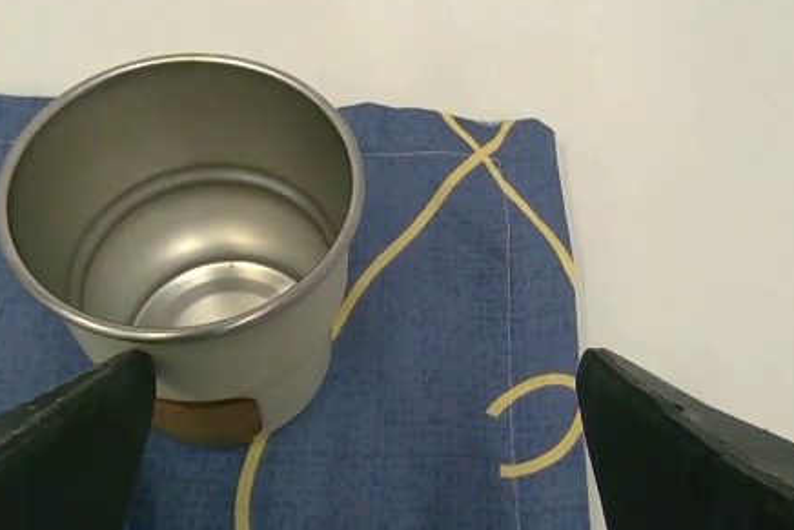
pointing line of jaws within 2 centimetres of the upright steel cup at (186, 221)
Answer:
nope
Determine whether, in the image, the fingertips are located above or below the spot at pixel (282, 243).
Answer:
Below.
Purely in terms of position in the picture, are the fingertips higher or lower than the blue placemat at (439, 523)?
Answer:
Higher.
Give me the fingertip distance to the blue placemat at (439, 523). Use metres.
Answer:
roughly 0.072 metres
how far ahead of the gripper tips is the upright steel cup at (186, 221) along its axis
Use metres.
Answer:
About 0.056 metres.
